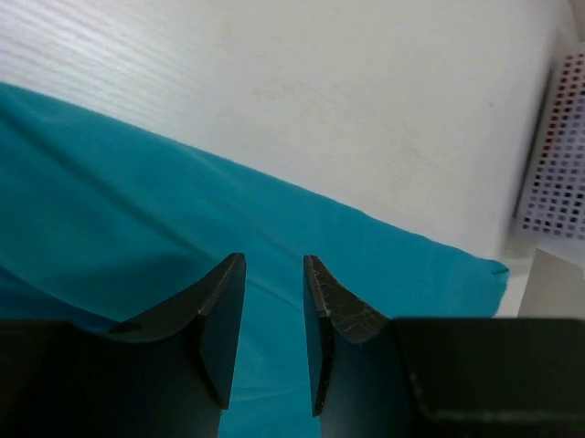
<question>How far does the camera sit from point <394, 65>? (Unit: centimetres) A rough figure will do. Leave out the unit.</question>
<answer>27</answer>
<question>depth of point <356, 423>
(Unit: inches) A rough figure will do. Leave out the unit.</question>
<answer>2</answer>
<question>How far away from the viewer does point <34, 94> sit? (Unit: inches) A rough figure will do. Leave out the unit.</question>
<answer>5</answer>
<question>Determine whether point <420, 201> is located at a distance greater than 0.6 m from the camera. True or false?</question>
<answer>false</answer>
